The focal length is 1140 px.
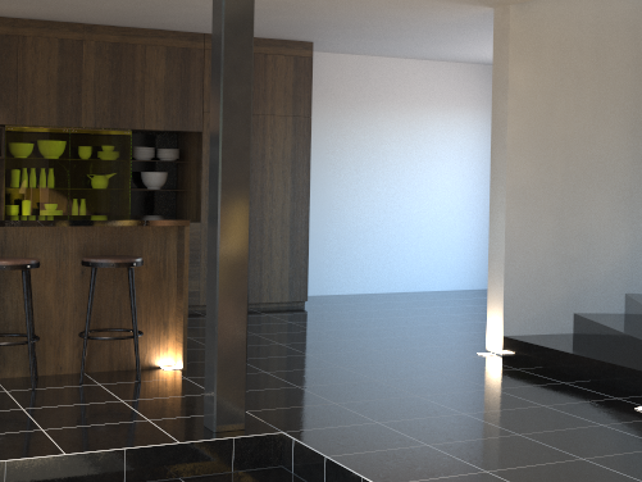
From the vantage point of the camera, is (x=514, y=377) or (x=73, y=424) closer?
(x=73, y=424)

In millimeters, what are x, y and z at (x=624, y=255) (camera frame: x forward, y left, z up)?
(8821, -2395, -121)

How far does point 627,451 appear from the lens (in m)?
5.75

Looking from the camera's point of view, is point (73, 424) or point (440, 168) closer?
point (73, 424)

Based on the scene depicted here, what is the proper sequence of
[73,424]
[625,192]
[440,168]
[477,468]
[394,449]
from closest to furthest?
[477,468], [394,449], [73,424], [625,192], [440,168]

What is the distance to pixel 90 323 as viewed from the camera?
789 cm

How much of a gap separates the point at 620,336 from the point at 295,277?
4458mm

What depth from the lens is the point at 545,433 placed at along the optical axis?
20.1ft

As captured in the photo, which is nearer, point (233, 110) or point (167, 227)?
point (233, 110)

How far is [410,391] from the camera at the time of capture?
729cm

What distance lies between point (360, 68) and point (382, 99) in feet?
1.43

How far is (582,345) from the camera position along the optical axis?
8254mm

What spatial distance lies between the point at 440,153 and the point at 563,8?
4.66 meters

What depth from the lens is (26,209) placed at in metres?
10.9

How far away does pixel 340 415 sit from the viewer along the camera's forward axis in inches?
259

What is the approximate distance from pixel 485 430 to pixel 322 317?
473 cm

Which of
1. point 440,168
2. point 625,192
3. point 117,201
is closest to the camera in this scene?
point 625,192

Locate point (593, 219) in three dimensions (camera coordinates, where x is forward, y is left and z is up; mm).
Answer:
(8803, -2146, 162)

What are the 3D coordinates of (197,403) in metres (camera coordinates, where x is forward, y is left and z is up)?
(6.92, 0.72, -0.96)

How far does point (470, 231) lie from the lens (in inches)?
530

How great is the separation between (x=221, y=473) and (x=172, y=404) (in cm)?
95

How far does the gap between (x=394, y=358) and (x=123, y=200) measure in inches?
152

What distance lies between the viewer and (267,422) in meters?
6.41
